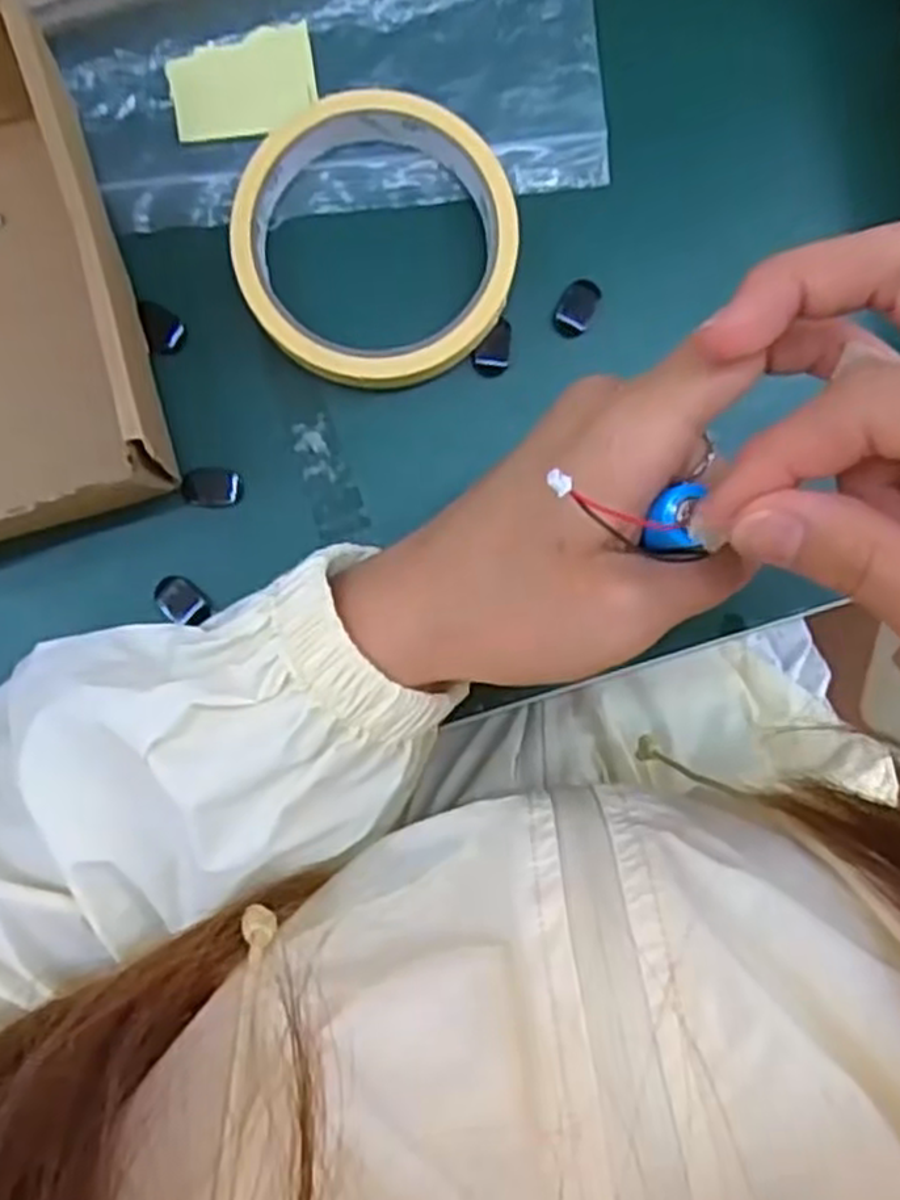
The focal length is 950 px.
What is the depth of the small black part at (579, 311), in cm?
33.2
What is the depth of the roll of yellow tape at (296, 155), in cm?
31.6
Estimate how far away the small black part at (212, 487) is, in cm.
32.4
